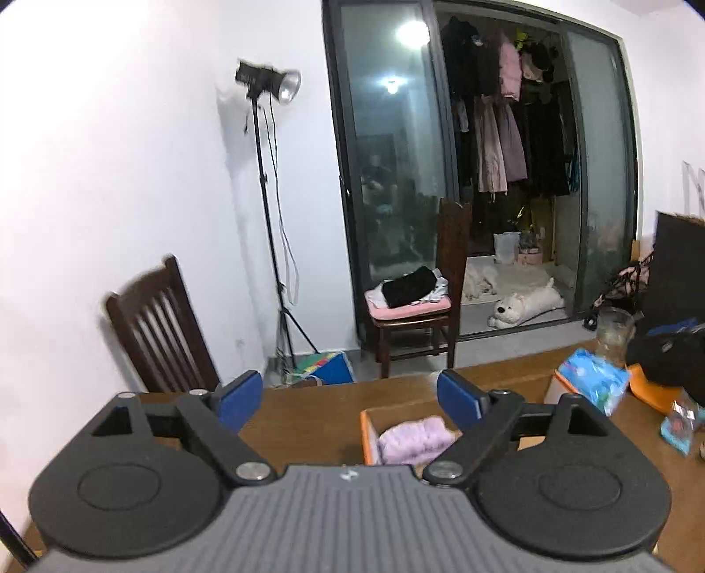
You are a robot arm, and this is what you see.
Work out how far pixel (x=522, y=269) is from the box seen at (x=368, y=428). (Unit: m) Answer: Approximately 3.35 m
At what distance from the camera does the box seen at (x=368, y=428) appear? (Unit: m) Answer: Approximately 0.43 m
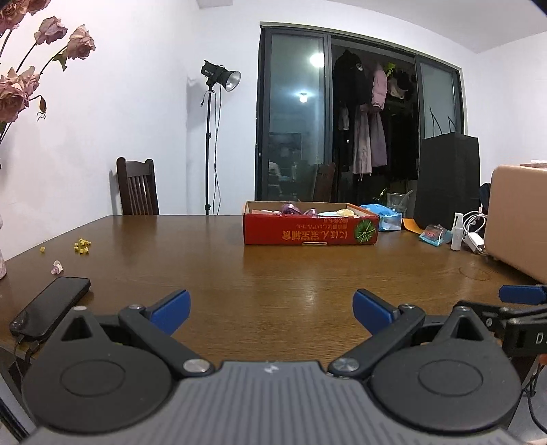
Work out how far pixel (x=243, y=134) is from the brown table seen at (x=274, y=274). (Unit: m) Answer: Approximately 1.85 m
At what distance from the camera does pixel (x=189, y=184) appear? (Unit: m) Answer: Approximately 2.11 m
